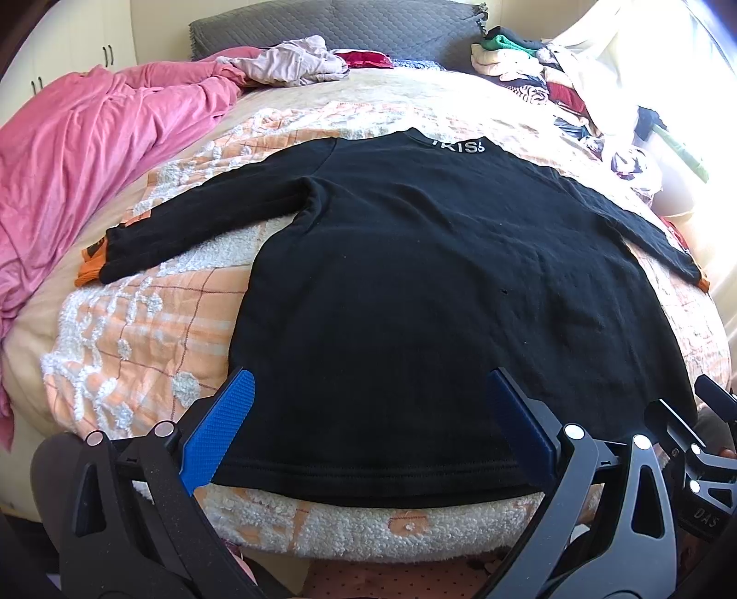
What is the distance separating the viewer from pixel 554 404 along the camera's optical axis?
0.15 metres

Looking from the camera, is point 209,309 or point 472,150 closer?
point 209,309

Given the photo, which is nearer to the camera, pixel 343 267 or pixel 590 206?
pixel 343 267

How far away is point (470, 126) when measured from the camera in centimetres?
52.5

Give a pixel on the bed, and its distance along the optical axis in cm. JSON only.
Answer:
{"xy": [322, 529], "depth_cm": 13.3}

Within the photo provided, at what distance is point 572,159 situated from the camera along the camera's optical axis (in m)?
0.47

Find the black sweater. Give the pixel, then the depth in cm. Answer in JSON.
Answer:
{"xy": [438, 276], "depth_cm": 20.4}

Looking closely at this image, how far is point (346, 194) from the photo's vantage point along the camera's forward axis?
0.28 m

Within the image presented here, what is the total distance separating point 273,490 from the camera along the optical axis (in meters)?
0.13

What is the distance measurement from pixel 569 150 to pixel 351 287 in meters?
0.70

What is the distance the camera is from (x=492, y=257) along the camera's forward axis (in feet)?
0.73

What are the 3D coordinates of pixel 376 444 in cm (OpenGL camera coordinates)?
(0.5, -8.7, -14.7)

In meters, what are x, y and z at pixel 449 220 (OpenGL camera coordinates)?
(0.079, 0.071, -0.260)

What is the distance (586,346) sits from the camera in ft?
0.58

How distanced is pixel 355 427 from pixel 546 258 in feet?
0.72

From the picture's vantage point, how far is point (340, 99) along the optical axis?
26.03 inches

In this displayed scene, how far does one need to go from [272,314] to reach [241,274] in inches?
2.50

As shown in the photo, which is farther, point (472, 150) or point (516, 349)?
point (472, 150)

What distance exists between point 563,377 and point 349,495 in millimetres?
166
